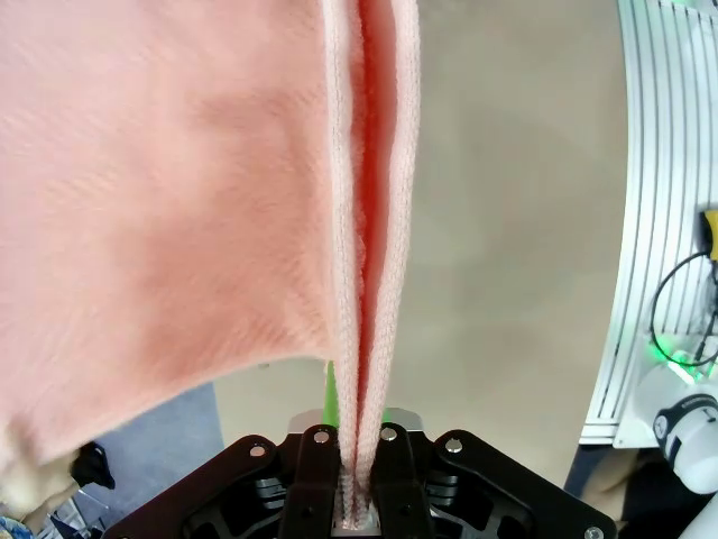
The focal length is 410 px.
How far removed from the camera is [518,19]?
406 millimetres

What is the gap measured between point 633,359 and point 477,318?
0.360 metres

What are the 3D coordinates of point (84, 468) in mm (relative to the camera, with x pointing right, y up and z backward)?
(-1793, -1266, -2031)

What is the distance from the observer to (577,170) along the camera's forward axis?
43.7cm

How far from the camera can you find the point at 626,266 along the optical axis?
1.863ft

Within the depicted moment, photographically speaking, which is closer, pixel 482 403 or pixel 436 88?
pixel 436 88

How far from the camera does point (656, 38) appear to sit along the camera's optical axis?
0.455m

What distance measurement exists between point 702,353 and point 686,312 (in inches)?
3.21

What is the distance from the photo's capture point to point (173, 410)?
6.081ft

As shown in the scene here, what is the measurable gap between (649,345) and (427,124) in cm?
53.8

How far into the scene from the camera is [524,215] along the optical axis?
0.466 m

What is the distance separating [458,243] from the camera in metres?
0.494

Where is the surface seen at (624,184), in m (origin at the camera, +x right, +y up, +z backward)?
(0.334, 0.114, -0.424)

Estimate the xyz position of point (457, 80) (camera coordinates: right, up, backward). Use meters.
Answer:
(0.121, 0.237, -0.445)

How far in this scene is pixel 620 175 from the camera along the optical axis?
0.423 m

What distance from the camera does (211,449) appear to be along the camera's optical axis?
185.6cm

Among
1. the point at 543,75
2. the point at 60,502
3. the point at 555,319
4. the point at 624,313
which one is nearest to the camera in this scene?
the point at 543,75

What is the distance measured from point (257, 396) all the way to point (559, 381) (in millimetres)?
459

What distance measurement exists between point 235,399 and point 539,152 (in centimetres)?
58.4

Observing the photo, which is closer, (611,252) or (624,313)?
(611,252)

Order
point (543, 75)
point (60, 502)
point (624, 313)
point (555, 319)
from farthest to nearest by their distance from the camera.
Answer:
point (60, 502) → point (624, 313) → point (555, 319) → point (543, 75)

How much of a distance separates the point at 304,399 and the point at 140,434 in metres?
1.948

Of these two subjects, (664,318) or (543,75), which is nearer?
(543,75)
